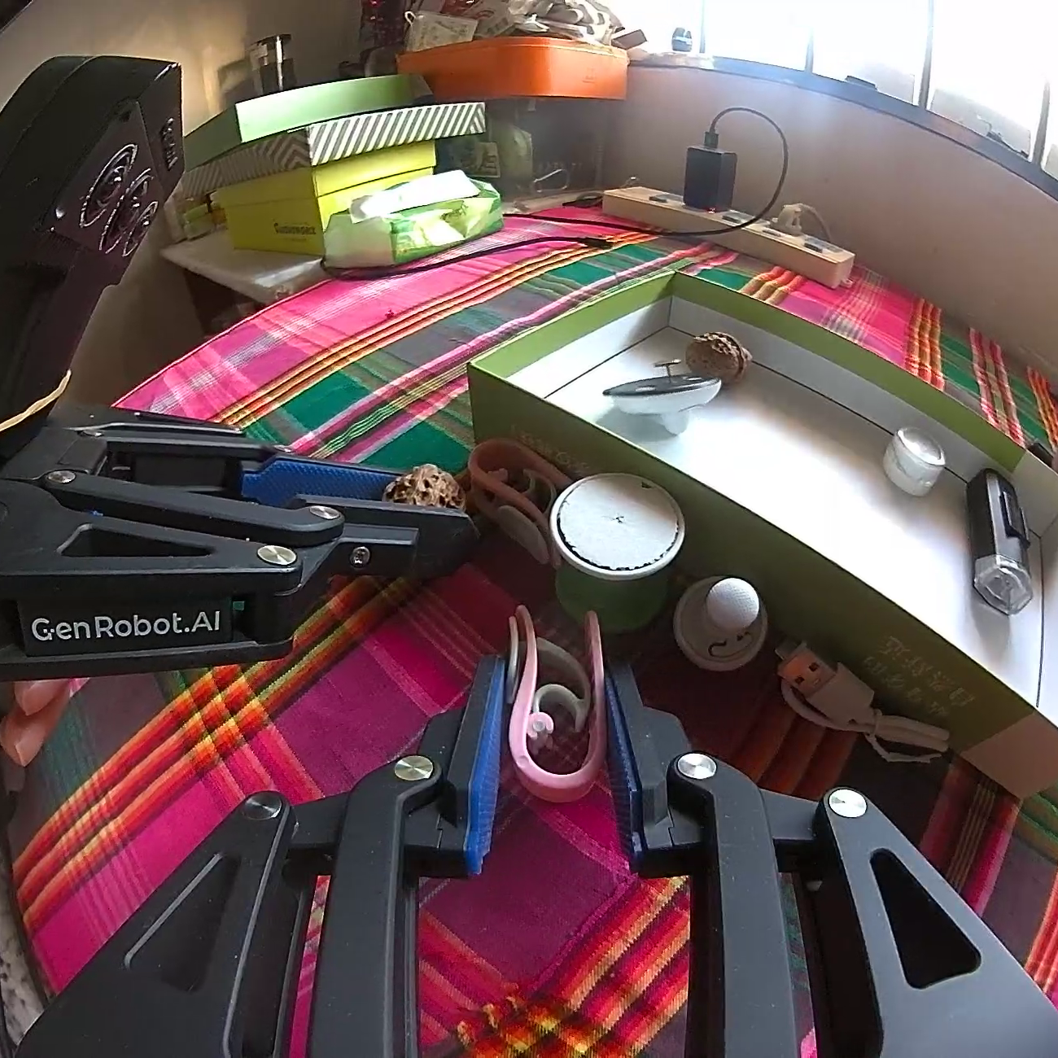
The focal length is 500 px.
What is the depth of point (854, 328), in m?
0.28
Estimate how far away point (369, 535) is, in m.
0.11
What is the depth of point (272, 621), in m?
0.07
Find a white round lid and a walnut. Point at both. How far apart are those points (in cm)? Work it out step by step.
White round lid: pixel (616, 526), depth ≈ 12.3 cm
Walnut: pixel (426, 487), depth ≈ 14.2 cm
Difference across the image ≈ 5.3 cm
Depth difference = 14.2 − 12.3 = 1.9 cm
Straight-line distance = √(difference across the image² + depth difference²) = √(5.3² + 1.9²) = 5.6 cm
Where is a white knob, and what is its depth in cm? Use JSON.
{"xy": [734, 601], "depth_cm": 11.0}
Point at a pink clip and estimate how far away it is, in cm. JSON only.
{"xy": [544, 784], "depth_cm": 9.7}
